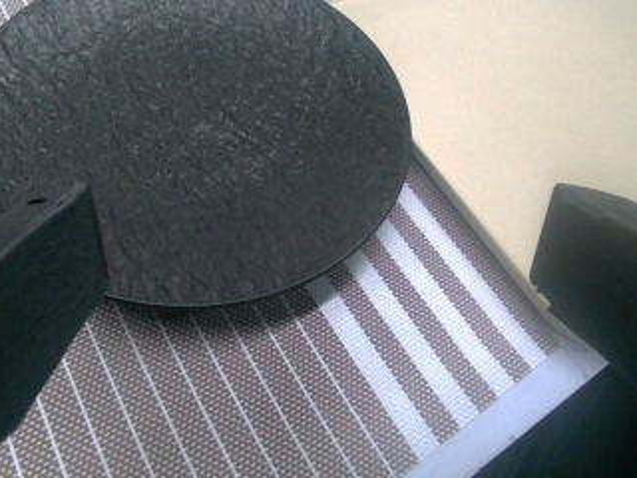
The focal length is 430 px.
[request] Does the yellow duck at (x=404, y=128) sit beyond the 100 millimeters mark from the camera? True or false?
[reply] Not found
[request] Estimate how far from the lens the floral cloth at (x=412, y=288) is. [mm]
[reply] Not in view
[request] distance the spot at pixel (x=6, y=150) and the plate at (x=188, y=140)
[mm]
[reply] 79
